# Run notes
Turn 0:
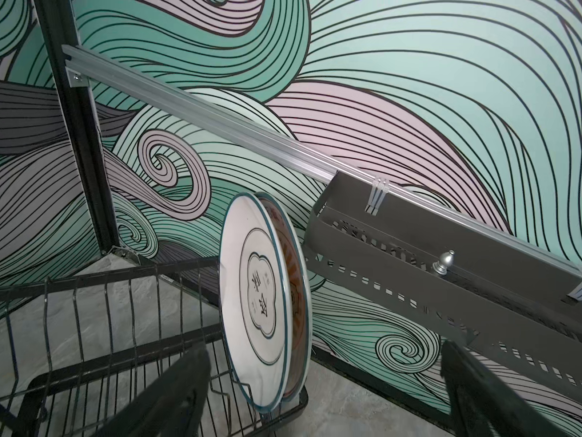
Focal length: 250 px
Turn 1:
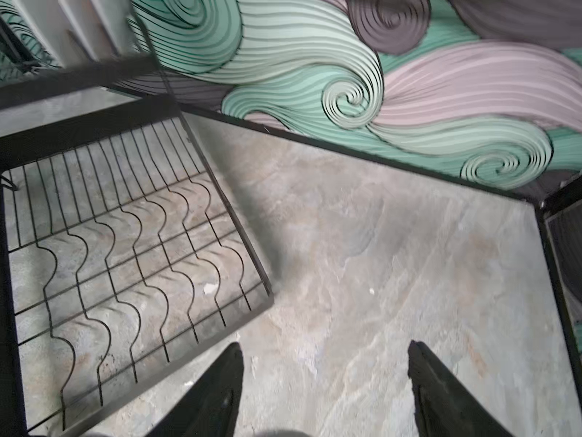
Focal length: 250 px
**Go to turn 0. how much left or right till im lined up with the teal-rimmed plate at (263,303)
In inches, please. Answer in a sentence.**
The left-right offset of the teal-rimmed plate at (263,303) with respect to the end effector is 2.4 in to the left.

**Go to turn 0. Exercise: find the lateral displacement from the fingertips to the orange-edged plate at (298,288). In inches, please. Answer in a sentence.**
Compared with the fingertips, the orange-edged plate at (298,288) sits off to the side by 0.7 in to the left.

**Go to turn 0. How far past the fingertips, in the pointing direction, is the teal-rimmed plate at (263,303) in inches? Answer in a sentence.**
Moving straight along its axis, the tool tip reaches the level of the teal-rimmed plate at (263,303) after 5.1 in.

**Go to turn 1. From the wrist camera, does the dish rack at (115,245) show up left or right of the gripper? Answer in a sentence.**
The side of the gripper that the dish rack at (115,245) is on is the left.

